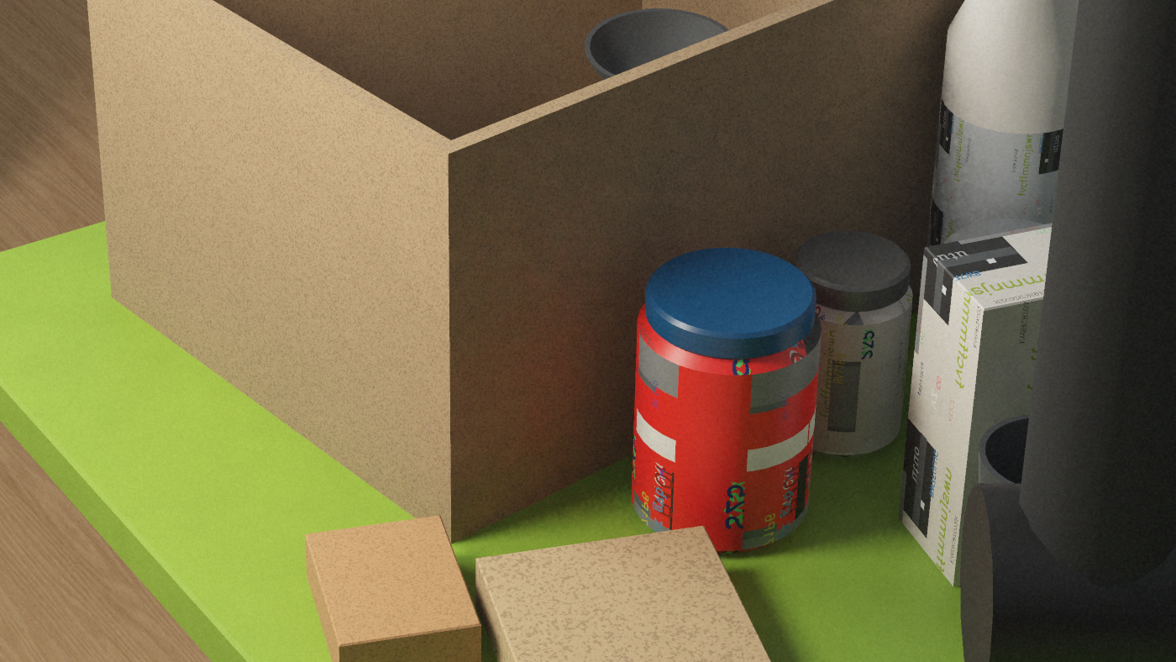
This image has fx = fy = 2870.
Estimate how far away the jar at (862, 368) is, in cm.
147.4
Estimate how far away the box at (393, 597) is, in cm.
133.9
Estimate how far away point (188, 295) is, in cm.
153.7
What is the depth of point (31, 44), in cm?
393.6
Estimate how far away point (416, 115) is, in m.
1.695
